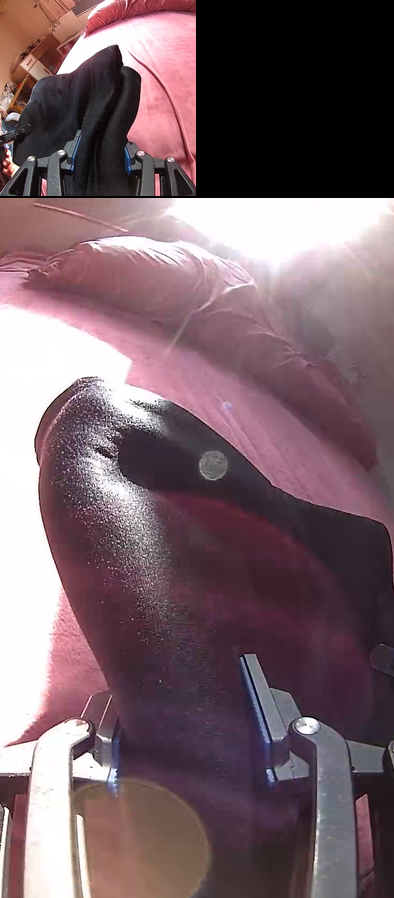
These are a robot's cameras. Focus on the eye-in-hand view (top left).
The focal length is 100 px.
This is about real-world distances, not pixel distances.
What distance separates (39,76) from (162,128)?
5.433ft

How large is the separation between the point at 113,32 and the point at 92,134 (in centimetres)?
72.6

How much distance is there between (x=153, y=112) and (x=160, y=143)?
73 millimetres

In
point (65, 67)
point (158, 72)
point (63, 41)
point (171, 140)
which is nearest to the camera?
point (171, 140)

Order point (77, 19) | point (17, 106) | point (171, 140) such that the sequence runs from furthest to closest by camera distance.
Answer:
point (77, 19) → point (17, 106) → point (171, 140)

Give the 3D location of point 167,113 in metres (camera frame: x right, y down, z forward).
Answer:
(0.150, 0.031, 0.185)

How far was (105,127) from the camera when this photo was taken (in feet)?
0.330

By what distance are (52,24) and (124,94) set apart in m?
2.122

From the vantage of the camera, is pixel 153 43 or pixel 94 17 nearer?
pixel 153 43

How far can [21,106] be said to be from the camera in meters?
1.188

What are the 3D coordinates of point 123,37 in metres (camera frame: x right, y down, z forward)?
(0.138, -0.334, 0.490)

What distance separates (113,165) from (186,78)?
0.903 ft

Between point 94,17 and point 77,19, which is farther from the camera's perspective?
point 77,19

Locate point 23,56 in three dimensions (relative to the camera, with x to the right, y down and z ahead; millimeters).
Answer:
(-1437, -827, 1510)

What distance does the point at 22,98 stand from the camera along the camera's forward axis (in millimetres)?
1291

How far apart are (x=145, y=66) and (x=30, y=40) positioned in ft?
8.080

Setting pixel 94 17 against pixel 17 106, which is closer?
pixel 94 17

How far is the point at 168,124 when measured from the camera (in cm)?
17.4

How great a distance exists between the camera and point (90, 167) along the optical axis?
0.080 metres

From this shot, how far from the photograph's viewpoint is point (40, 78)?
1.414 meters

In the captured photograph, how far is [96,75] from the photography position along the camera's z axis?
5.06 inches

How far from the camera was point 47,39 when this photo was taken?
5.579 feet

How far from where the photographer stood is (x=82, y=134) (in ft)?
0.327
